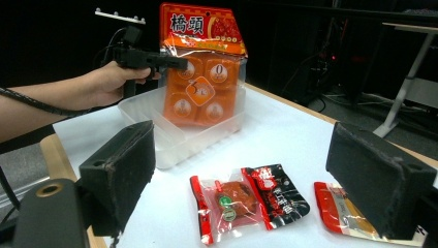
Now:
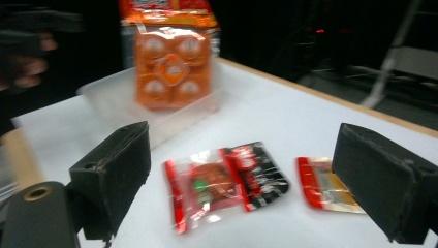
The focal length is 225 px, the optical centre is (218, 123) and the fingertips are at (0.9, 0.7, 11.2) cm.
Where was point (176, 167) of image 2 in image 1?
[202, 183]
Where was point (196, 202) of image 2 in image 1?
[221, 216]
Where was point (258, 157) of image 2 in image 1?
[278, 179]
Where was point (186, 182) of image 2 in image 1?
[212, 197]
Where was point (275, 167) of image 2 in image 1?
[294, 190]
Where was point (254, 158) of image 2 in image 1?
[274, 179]
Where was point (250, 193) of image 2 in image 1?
[271, 213]
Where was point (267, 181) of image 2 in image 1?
[286, 202]
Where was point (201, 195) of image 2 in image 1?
[226, 211]
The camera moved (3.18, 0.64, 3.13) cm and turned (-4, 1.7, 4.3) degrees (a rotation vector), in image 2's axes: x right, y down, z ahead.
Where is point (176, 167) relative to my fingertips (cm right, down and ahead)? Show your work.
Match in image 1: (202, 183)
Lens distortion: small
With the camera's turn undone = (202, 183) rotated by (4, -1.7, -4.3) degrees = (199, 168)
Parallax in x = 199 - 176 = 23 px
Pixels from centre = 199 - 218 = -19 px
Depth = (focal length × move right - pixels from centre × move ahead) / parallax = (225 × 3.18 - (-19) × 3.13) / 23 = (715.5 - (-59.47)) / 23 = 774.97 / 23 = 33.7 cm
Right of the camera = (x - centre x) × depth / focal length = (176 - 218) × 33.7 / 225 = -6.3 cm
Down from the camera = (y - centre y) × depth / focal length = (167 - 123) × 33.7 / 225 = 6.6 cm
From the fingertips = (right, down, depth) - fingertips = (-6.3, 6.6, 33.7) - (0.9, 0.7, 11.2) = (-7.2, 5.9, 22.5) cm
Between the fingers? no
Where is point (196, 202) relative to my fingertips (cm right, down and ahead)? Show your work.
Match in image 1: (221, 216)
Lens distortion: small
With the camera's turn undone = (221, 216) rotated by (4, -1.7, -4.3) degrees = (221, 198)
Parallax in x = 221 - 196 = 25 px
Pixels from centre = 221 - 218 = 3 px
Depth = (focal length × move right - pixels from centre × move ahead) / parallax = (225 × 3.18 - 3 × 3.13) / 25 = (715.5 - 9.39) / 25 = 706.11 / 25 = 28.2 cm
Right of the camera = (x - centre x) × depth / focal length = (196 - 218) × 28.2 / 225 = -2.8 cm
Down from the camera = (y - centre y) × depth / focal length = (202 - 123) × 28.2 / 225 = 9.9 cm
From the fingertips = (right, down, depth) - fingertips = (-2.8, 9.9, 28.2) - (0.9, 0.7, 11.2) = (-3.7, 9.2, 17.0) cm
Between the fingers? no
